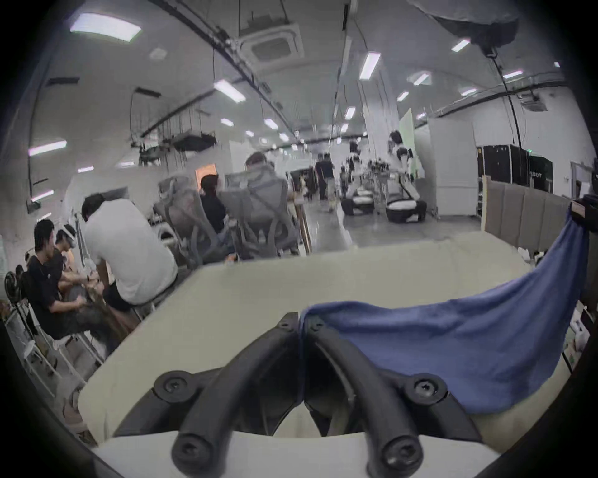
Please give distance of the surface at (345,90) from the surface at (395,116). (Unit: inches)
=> 89.9 inches.
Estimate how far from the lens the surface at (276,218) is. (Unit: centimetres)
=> 130.9 centimetres.
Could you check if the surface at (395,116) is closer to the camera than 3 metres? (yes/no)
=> No.
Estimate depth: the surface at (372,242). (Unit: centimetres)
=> 228.2 centimetres.
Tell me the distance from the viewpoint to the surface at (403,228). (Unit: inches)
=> 97.9 inches.
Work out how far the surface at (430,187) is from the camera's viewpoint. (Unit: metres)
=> 2.586 metres.
